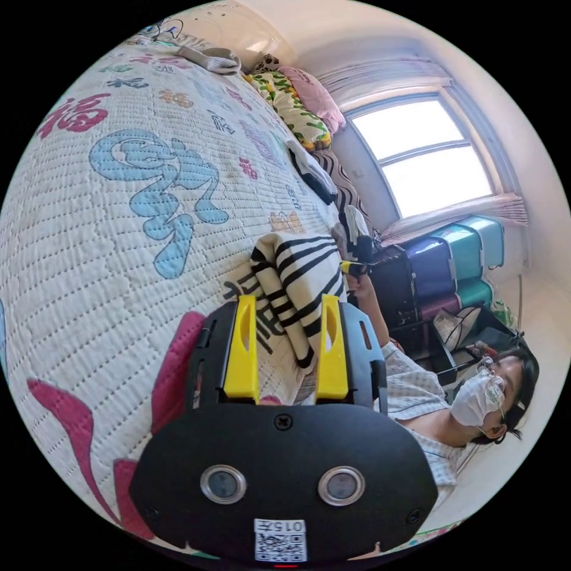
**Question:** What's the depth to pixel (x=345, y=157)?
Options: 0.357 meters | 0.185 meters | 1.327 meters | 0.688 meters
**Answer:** 1.327 meters

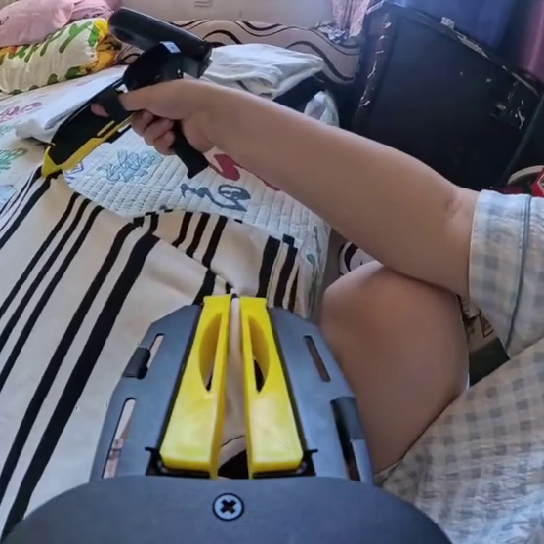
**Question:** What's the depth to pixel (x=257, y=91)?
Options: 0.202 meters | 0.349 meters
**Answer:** 0.349 meters

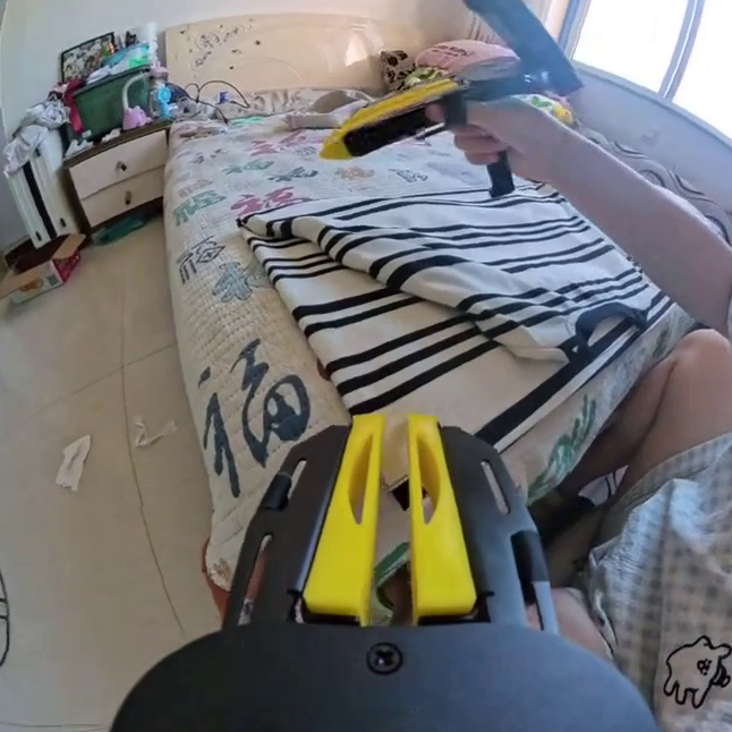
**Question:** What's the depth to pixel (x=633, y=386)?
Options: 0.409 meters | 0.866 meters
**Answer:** 0.409 meters

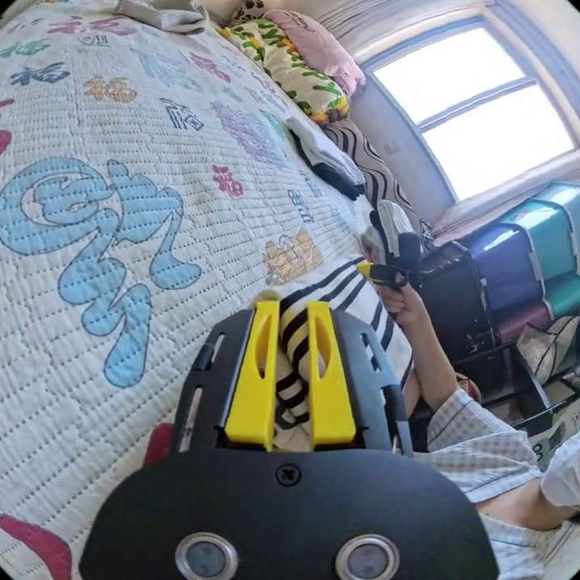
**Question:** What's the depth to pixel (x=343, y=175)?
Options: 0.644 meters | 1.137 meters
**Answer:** 0.644 meters

